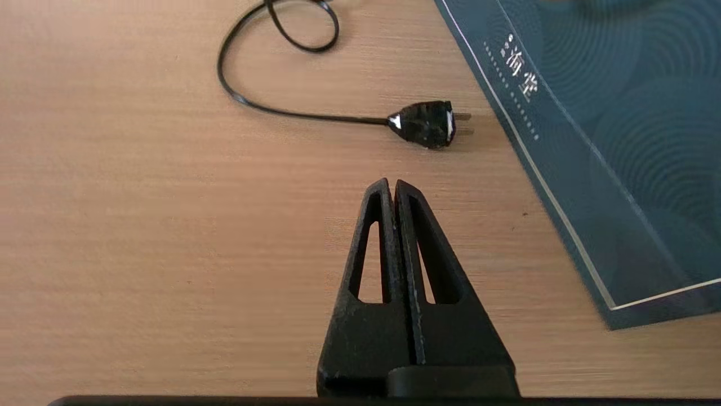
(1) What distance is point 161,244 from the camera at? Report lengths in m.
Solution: 0.205
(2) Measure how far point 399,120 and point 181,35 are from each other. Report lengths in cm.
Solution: 17.7
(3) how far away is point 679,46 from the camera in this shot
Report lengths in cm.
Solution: 14.1
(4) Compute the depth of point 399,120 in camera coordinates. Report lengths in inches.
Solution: 9.2
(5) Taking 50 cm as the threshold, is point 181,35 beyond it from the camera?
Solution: No.
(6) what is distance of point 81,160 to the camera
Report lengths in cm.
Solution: 22.2
